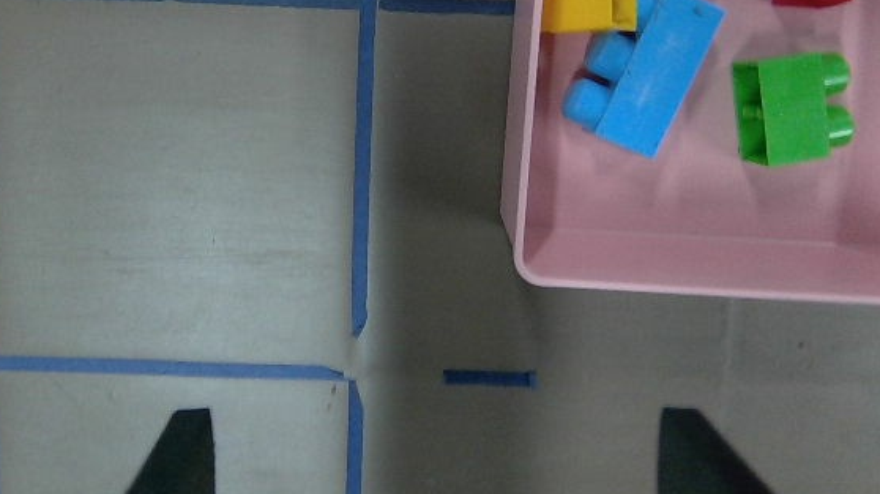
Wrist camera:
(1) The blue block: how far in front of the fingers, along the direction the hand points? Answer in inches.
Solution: 10.9 inches
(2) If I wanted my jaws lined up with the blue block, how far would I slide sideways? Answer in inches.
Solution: right 5.0 inches
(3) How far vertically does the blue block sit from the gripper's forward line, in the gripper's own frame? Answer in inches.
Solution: up 2.2 inches
